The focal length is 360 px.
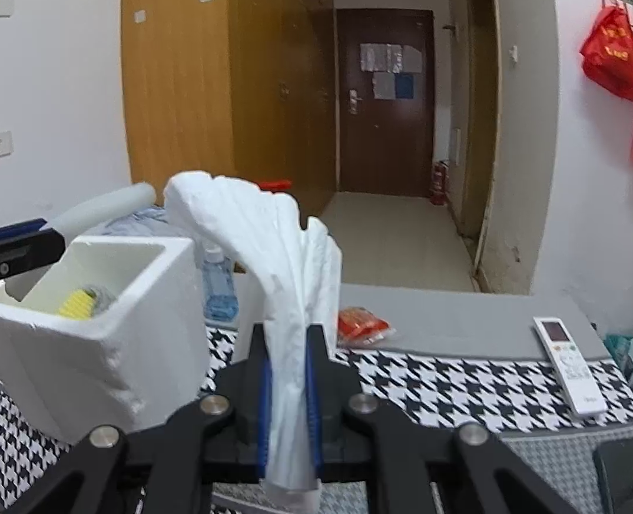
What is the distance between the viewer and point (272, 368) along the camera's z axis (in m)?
0.10

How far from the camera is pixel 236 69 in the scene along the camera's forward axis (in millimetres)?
1355

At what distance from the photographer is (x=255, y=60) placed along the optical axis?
1.52 metres

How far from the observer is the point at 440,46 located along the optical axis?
309.9 centimetres

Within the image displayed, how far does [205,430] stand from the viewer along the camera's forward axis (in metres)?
0.07

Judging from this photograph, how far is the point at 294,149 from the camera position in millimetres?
2277

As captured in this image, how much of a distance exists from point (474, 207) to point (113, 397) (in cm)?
284.3

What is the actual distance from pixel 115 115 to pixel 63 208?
0.52 metres

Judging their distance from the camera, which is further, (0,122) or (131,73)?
(131,73)

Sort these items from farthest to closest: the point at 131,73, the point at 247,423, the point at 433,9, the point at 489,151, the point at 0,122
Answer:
the point at 433,9
the point at 489,151
the point at 131,73
the point at 0,122
the point at 247,423

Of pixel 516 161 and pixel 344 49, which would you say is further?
pixel 344 49

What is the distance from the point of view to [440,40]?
3072mm

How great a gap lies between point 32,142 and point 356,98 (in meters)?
3.21

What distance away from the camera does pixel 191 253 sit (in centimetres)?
34.2

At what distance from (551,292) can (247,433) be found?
5.050 ft

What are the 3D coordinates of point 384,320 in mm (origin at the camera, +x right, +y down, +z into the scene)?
(96, 89, 496)

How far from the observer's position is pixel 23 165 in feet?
3.17

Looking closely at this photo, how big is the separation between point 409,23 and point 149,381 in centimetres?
392.5

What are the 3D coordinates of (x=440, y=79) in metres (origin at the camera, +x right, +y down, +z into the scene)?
(1.317, -1.801, 3.255)

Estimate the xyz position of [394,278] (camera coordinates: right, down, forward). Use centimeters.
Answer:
(47.8, 13.5, 218.7)

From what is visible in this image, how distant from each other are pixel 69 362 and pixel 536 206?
1.52 metres

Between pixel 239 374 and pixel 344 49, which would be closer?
pixel 239 374

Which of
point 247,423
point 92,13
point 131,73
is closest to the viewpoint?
point 247,423
